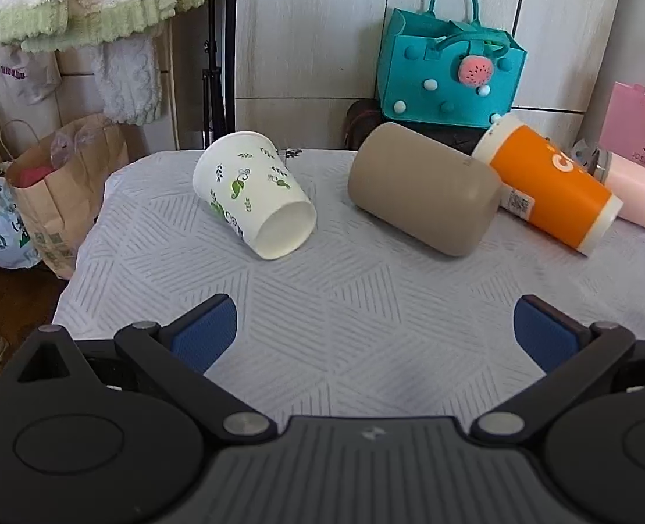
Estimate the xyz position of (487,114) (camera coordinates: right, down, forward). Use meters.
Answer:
(0.363, -0.321, 0.867)

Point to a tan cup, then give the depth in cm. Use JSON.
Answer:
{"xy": [423, 197], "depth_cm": 30.5}

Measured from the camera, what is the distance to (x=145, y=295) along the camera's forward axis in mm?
282

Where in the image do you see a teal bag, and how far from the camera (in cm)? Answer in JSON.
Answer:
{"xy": [450, 76], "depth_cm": 79.2}

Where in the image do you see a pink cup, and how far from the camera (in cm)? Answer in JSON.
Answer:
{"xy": [642, 199], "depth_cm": 35.6}

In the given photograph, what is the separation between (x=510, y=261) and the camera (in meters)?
0.330

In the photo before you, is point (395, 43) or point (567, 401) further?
point (395, 43)

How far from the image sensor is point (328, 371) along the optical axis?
0.253 metres

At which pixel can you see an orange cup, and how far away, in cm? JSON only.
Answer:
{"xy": [551, 191], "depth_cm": 32.7}

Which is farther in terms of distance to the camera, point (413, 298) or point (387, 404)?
point (413, 298)

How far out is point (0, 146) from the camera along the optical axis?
41.97 inches

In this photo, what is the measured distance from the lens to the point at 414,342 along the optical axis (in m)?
0.271

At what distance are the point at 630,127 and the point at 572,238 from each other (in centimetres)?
82.6

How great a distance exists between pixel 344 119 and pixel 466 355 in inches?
34.96

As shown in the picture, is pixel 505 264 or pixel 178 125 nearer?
pixel 505 264

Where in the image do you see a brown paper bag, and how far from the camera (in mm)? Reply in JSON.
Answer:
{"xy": [56, 181], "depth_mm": 796}

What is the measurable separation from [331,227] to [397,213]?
0.185ft

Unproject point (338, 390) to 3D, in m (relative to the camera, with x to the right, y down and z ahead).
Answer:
(0.008, 0.074, 0.243)

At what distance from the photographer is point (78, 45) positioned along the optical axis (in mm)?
524

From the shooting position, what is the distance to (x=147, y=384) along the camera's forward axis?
8.3cm

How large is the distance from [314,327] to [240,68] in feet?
2.721

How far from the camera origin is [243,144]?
1.019 feet

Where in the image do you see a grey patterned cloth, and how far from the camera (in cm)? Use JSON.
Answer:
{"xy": [365, 320], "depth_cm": 28.2}
